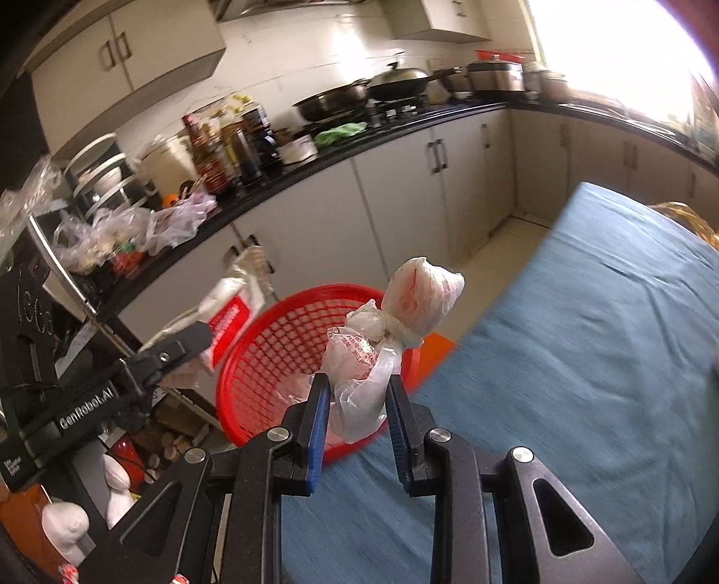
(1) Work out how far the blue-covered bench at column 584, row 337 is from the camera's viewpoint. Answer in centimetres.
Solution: About 17.6 centimetres.
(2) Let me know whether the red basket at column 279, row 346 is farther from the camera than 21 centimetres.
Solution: Yes.
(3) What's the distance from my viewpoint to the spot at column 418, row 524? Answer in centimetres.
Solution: About 13.1 centimetres.
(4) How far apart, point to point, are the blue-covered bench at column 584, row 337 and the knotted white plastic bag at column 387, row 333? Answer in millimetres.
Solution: About 193 millimetres.
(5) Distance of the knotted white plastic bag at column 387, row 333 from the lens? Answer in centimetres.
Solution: About 12.6 centimetres.
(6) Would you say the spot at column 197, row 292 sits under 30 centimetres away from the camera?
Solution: No.
